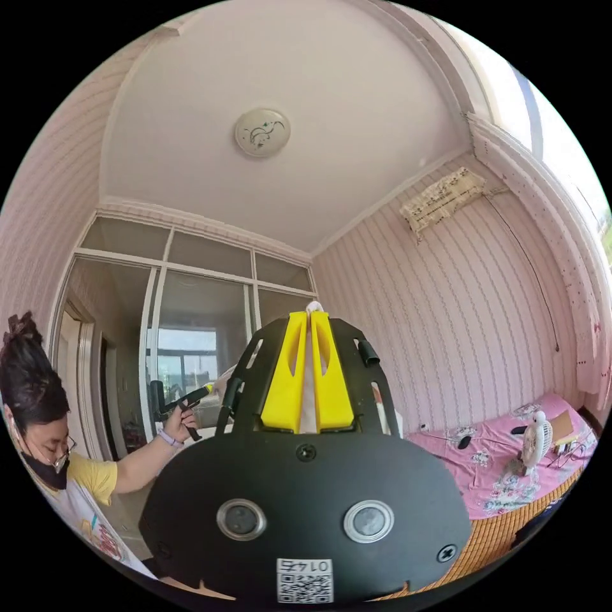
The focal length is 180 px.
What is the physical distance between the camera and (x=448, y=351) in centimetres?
129.1

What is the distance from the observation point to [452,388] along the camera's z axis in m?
1.208

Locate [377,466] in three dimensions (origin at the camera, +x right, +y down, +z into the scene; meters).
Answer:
(0.020, 0.045, 0.038)

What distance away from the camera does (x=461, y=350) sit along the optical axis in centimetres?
120.5

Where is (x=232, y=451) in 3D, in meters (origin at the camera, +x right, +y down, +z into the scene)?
(-0.023, 0.043, 0.042)

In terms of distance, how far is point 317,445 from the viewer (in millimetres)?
45

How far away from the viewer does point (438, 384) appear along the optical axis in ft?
4.309

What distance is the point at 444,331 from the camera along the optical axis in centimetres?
133.9

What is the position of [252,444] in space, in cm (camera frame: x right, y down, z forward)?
(-1.7, 4.0, 4.5)

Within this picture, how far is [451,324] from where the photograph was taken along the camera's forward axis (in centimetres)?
129.4

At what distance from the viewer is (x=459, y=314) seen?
123.8cm

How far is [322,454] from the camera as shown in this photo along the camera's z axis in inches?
1.68
